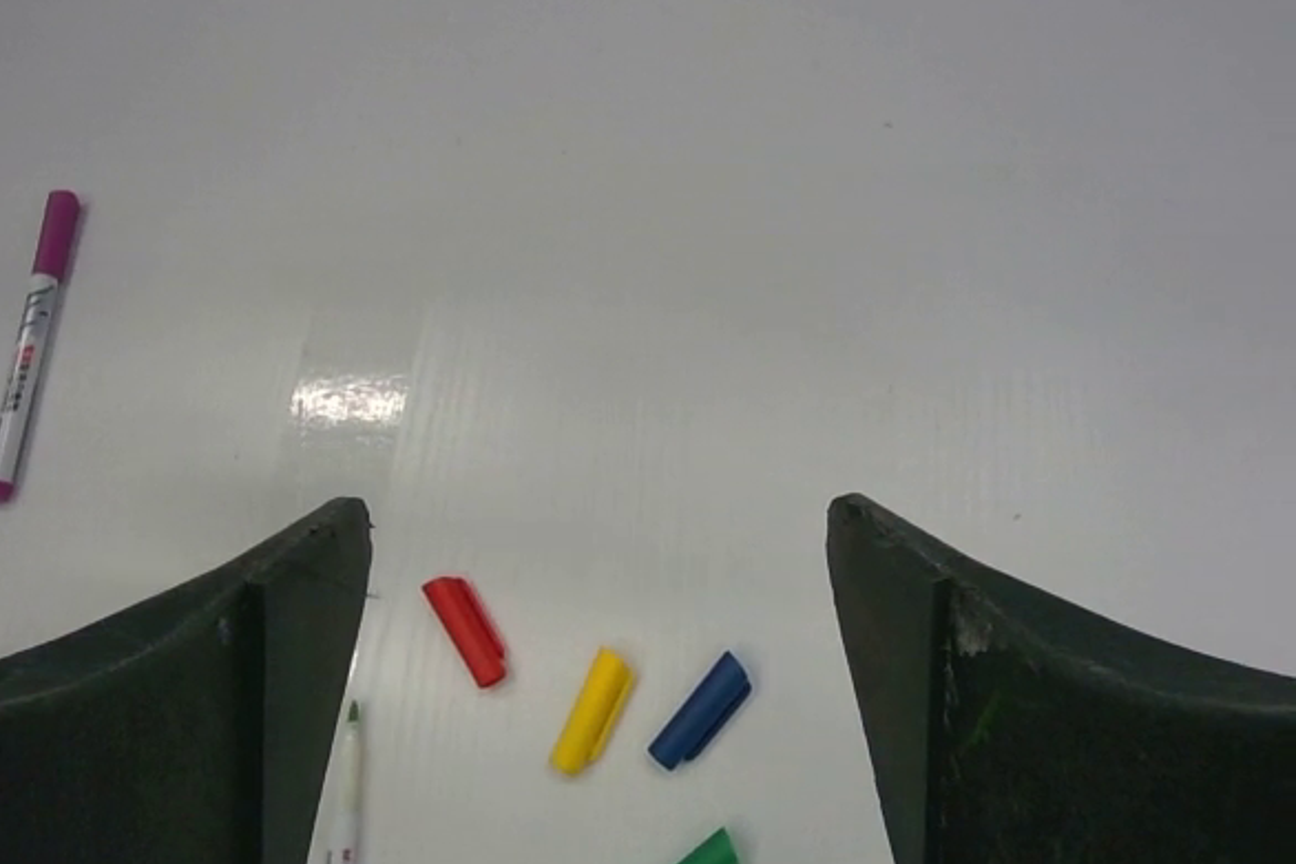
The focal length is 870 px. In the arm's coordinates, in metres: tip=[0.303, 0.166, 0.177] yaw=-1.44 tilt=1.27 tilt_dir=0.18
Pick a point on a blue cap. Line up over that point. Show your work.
Blue cap: pixel (717, 697)
Spot straight below the gripper: (676, 636)
Gap right in the image ≈ 0.013 m
Gap up in the image ≈ -0.021 m
Image right, in the arm's axes = (cos(yaw), sin(yaw)) = (cos(-1.44), sin(-1.44)) = (0.130, -0.991)
Image up, in the arm's axes = (-sin(yaw), cos(yaw)) = (0.991, 0.130)
Move = gap right × image right + gap up × image up = 0.013 × (0.130, -0.991) + (-0.021) × (0.991, 0.130) = (-0.019, -0.016) m
Goal = tip + move = (0.303, 0.166) + (-0.019, -0.016) = (0.284, 0.150) m
Length of the move = √((-0.019)² + (-0.016)²) = 0.025 m
Lined up to begin with (within 0.02 m)? 0.025 ≥ 0.02, so no
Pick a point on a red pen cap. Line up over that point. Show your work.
Red pen cap: pixel (452, 597)
Spot straight below the gripper: (676, 636)
Gap right in the image ≈ -0.077 m
Gap up in the image ≈ 0.014 m
Image right, in the arm's axes = (cos(yaw), sin(yaw)) = (cos(-1.44), sin(-1.44)) = (0.130, -0.991)
Image up, in the arm's axes = (-sin(yaw), cos(yaw)) = (0.991, 0.130)
Move = gap right × image right + gap up × image up = -0.077 × (0.130, -0.991) + 0.014 × (0.991, 0.130) = (0.004, 0.078) m
Goal = tip + move = (0.303, 0.166) + (0.004, 0.078) = (0.307, 0.244) m
Length of the move = √(0.004² + 0.078²) = 0.078 m
Lined up to begin with (within 0.02 m)? 0.078 ≥ 0.02, so no
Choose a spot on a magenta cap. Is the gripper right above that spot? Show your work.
Magenta cap: pixel (60, 217)
Spot straight below the gripper: (676, 636)
Gap right in the image ≈ -0.264 m
Gap up in the image ≈ 0.185 m
Image right, in the arm's axes = (cos(yaw), sin(yaw)) = (cos(-1.44), sin(-1.44)) = (0.130, -0.991)
Image up, in the arm's axes = (-sin(yaw), cos(yaw)) = (0.991, 0.130)
Move = gap right × image right + gap up × image up = -0.264 × (0.130, -0.991) + 0.185 × (0.991, 0.130) = (0.149, 0.286) m
Goal = tip + move = (0.303, 0.166) + (0.149, 0.286) = (0.452, 0.452) m
Length of the move = √(0.149² + 0.286²) = 0.322 m
Lined up (within 0.02 m)? 0.322 ≥ 0.02, so no
